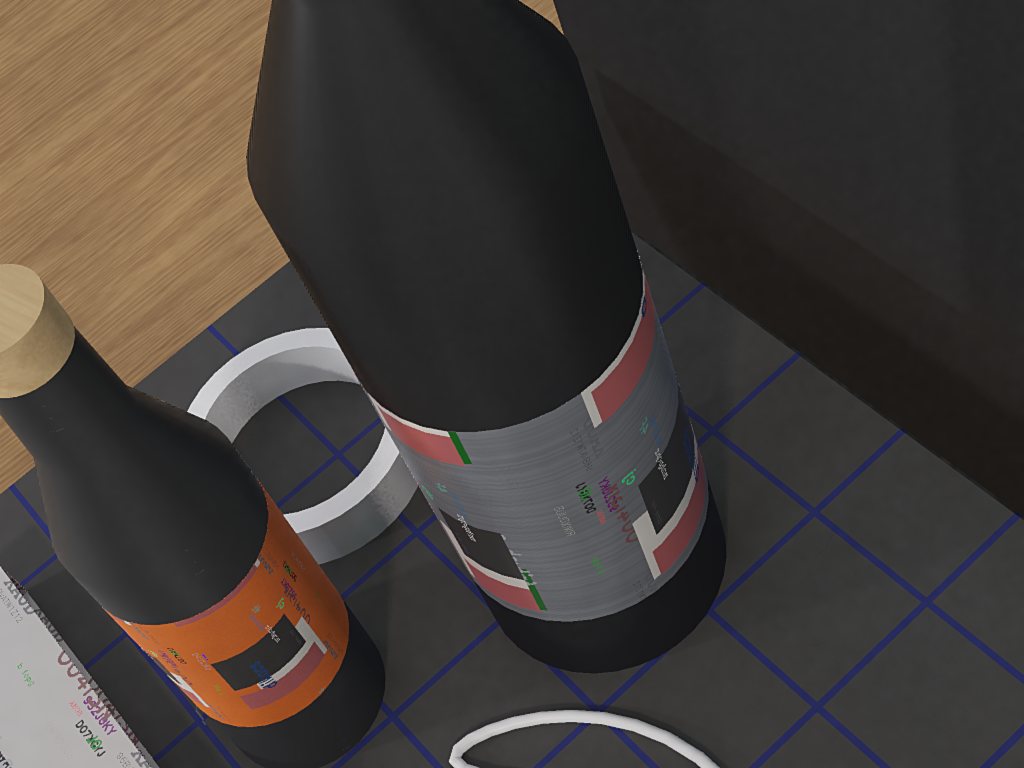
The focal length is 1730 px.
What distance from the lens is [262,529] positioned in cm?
51.5

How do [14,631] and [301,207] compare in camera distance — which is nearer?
[301,207]

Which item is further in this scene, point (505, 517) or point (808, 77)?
point (808, 77)

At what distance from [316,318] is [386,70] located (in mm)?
335

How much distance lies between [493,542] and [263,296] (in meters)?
0.243

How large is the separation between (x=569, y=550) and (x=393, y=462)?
0.129m

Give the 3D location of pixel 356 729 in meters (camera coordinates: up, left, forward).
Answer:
(-0.119, 0.054, 0.596)

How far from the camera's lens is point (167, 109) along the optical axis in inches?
68.47

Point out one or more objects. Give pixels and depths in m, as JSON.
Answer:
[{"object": "bottle", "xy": [184, 545], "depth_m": 0.487}]

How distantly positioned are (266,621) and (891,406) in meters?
0.357

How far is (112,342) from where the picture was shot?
1578mm

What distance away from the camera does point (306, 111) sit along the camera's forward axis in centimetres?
39.8

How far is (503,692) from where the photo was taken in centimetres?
59.7

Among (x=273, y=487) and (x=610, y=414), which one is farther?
(x=273, y=487)

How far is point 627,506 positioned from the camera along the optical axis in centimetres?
51.7

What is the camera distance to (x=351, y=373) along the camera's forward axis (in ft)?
2.247

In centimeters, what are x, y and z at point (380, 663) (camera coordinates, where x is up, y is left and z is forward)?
(-9.9, 4.6, 61.1)

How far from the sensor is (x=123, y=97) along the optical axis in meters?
1.767
